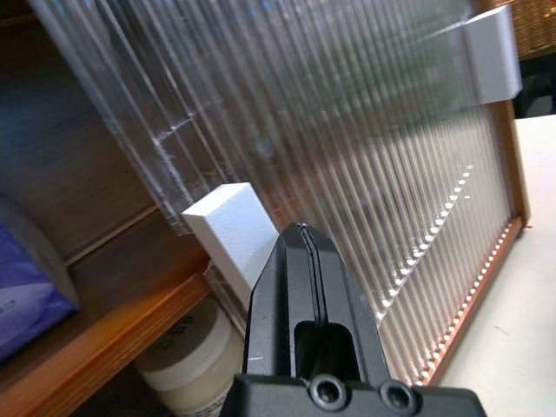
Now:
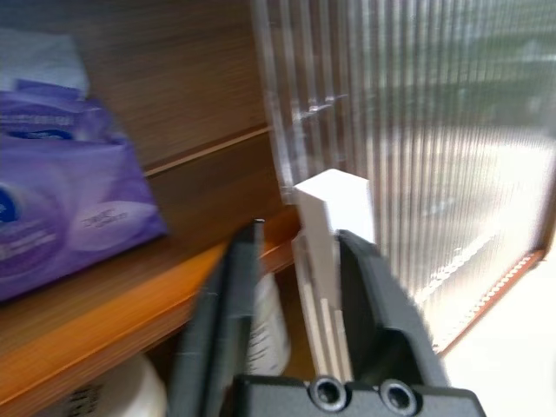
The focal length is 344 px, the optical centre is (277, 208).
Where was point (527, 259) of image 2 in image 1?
[507, 230]
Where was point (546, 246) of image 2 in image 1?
[524, 211]
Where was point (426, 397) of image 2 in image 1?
on the gripper
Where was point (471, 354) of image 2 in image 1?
[475, 354]
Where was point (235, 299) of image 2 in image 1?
on the gripper
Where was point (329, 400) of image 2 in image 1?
on the gripper
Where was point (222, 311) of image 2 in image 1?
on the gripper
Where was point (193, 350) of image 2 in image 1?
on the gripper
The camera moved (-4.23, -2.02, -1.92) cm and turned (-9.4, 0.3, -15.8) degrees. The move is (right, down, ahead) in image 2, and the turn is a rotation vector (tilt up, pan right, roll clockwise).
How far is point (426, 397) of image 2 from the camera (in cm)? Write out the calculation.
In image 1: it moves with the camera, so can't triangulate
Depth by eye ~ 6.1 cm
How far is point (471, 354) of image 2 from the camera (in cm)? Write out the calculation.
In image 1: (475, 354)
Lens distortion: small
With the camera's turn undone = (475, 354) rotated by (9.4, -0.3, 15.8) degrees = (423, 335)
Shift in x = 423 - 471 = -48 px
Pixels from centre = 423 - 277 = 146 px
Depth = (focal length * move right - pixels from centre * move ahead) / shift = (344 * (-4.23) - 146 * (-1.92)) / (-48) = (-1455.12 - (-280.32)) / (-48) = -1174.8 / (-48) = 24.5 cm
